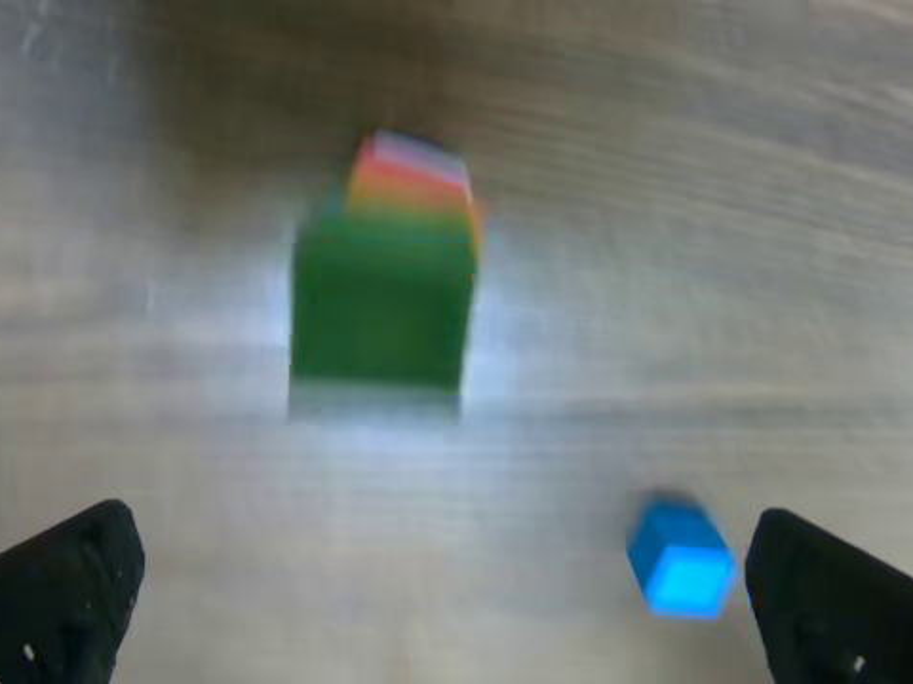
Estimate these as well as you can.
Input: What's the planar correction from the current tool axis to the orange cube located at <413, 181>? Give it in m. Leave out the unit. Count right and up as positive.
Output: [-0.008, 0.040]
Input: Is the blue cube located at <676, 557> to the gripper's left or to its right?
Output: right
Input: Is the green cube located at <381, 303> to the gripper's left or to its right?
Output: left
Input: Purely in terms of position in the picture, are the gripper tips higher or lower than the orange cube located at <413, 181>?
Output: lower
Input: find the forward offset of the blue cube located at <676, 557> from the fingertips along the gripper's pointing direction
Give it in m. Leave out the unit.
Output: 0.085
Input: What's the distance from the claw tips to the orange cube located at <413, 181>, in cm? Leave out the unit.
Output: 8.2
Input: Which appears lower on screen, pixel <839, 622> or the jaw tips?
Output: pixel <839, 622>
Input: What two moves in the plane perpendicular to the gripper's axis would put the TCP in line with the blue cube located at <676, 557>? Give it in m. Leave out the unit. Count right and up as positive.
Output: [0.081, -0.094]
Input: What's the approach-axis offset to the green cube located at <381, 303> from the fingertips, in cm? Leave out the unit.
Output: 3.0
